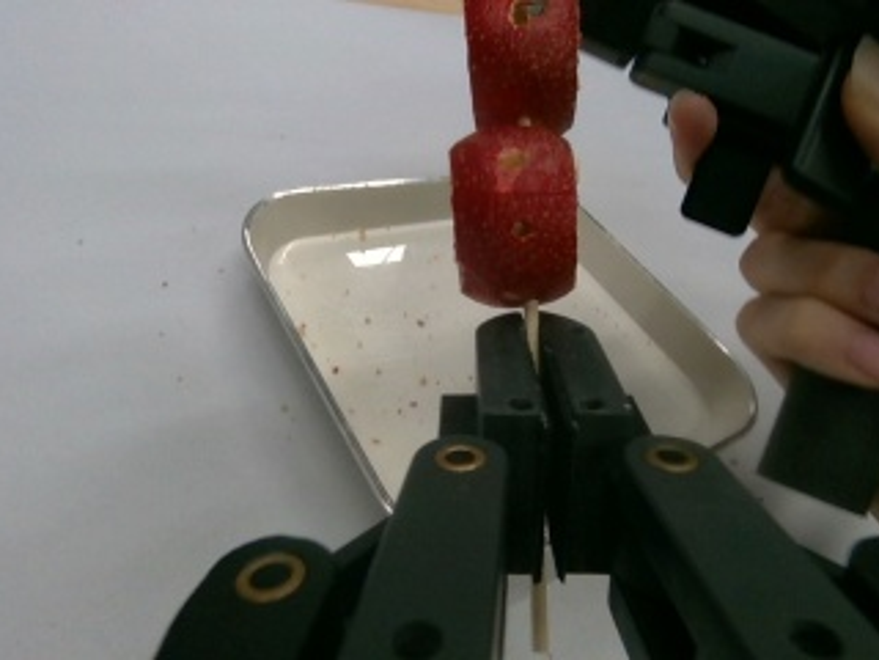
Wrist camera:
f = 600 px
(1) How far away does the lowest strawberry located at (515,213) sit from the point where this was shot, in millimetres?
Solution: 88 mm
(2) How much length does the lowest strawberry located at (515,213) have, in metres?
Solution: 0.027 m
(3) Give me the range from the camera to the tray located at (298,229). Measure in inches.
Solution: 8.7 in
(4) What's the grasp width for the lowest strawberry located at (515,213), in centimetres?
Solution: 1.9 cm
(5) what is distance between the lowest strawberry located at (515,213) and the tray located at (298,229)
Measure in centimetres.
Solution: 15.0 cm
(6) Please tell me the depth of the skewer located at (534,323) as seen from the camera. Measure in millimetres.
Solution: 98 mm
